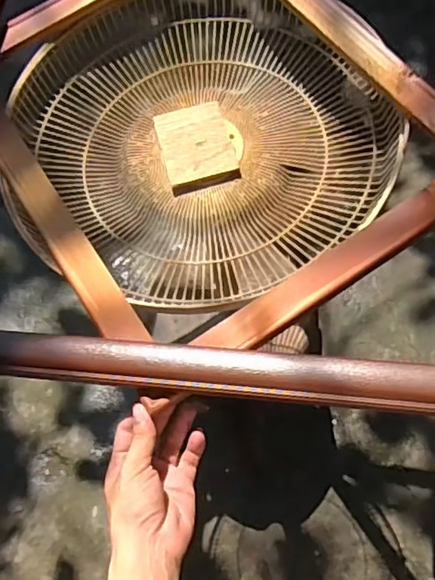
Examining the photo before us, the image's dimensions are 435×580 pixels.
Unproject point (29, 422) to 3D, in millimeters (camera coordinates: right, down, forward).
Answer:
(-475, 336, 1466)

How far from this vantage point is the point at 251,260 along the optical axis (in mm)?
621

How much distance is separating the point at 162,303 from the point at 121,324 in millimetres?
71

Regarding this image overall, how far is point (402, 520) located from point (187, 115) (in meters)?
1.050

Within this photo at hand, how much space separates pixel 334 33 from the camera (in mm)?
629

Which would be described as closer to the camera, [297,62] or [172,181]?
[172,181]

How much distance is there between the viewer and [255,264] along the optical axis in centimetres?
61.9

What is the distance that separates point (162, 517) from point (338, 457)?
38.82 inches

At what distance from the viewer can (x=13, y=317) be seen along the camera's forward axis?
1.582 meters

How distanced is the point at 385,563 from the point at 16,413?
95.2 cm

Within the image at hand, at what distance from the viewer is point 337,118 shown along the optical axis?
0.686 m

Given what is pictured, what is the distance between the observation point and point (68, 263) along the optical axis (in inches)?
21.91

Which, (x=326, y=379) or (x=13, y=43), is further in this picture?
(x=13, y=43)

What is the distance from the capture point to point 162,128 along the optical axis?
684 millimetres

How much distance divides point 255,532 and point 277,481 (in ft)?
0.401

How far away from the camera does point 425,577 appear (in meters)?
1.237

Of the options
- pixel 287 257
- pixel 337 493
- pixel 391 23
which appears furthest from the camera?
pixel 391 23

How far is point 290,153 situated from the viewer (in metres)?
0.670

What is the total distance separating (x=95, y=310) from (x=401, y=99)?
36.6cm

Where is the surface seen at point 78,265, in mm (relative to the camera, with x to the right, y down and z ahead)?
(-132, -23, 553)

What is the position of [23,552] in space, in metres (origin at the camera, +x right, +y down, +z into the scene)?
(-0.448, 0.604, 1.324)

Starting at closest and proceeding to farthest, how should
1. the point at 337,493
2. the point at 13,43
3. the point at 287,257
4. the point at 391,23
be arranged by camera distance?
the point at 287,257, the point at 13,43, the point at 337,493, the point at 391,23

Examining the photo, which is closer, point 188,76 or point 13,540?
point 188,76
